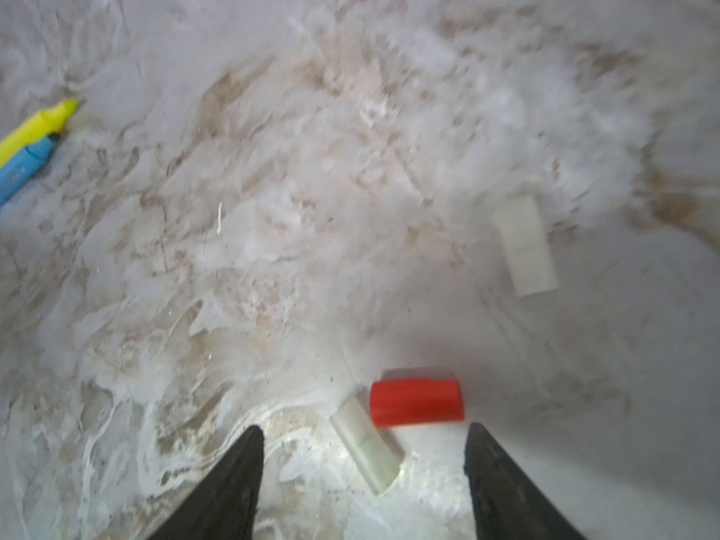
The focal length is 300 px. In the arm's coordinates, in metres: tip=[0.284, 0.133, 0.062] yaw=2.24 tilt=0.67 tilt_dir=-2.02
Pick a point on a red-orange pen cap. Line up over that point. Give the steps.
Red-orange pen cap: at (417, 401)
Where the gripper would land: (394, 407)
Error right in the picture ≈ 0.009 m
Error up in the picture ≈ 0.003 m
Picture right, in the arm's axes = (cos(yaw), sin(yaw)) = (cos(2.24), sin(2.24)) = (-0.620, 0.784)
Picture up, in the arm's axes = (-sin(yaw), cos(yaw)) = (-0.784, -0.620)
Move = error right × picture right + error up × picture up = 0.009 × (-0.620, 0.784) + 0.003 × (-0.784, -0.620) = (-0.008, 0.005) m
New position = tip + move = (0.284, 0.133) + (-0.008, 0.005) = (0.276, 0.138) m
Length of the move = √((-0.008)² + 0.005²) = 0.009 m
Lined up before the move (within 0.02 m)? 0.009 < 0.02, so yes
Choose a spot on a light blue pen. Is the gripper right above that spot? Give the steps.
Light blue pen: at (10, 181)
Where the gripper would land: (394, 407)
Error right in the picture ≈ -0.314 m
Error up in the picture ≈ 0.132 m
Picture right, in the arm's axes = (cos(yaw), sin(yaw)) = (cos(2.24), sin(2.24)) = (-0.620, 0.784)
Picture up, in the arm's axes = (-sin(yaw), cos(yaw)) = (-0.784, -0.620)
Move = error right × picture right + error up × picture up = -0.314 × (-0.620, 0.784) + 0.132 × (-0.784, -0.620) = (0.091, -0.328) m
New position = tip + move = (0.284, 0.133) + (0.091, -0.328) = (0.375, -0.195) m
Length of the move = √(0.091² + (-0.328)²) = 0.340 m
Lined up (within 0.02 m)? 0.340 ≥ 0.02, so no
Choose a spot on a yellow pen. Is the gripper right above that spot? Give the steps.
Yellow pen: at (25, 138)
Where the gripper would land: (394, 407)
Error right in the picture ≈ -0.291 m
Error up in the picture ≈ 0.160 m
Picture right, in the arm's axes = (cos(yaw), sin(yaw)) = (cos(2.24), sin(2.24)) = (-0.620, 0.784)
Picture up, in the arm's axes = (-sin(yaw), cos(yaw)) = (-0.784, -0.620)
Move = error right × picture right + error up × picture up = -0.291 × (-0.620, 0.784) + 0.160 × (-0.784, -0.620) = (0.055, -0.327) m
New position = tip + move = (0.284, 0.133) + (0.055, -0.327) = (0.339, -0.194) m
Length of the move = √(0.055² + (-0.327)²) = 0.332 m
Lined up (within 0.02 m)? 0.332 ≥ 0.02, so no
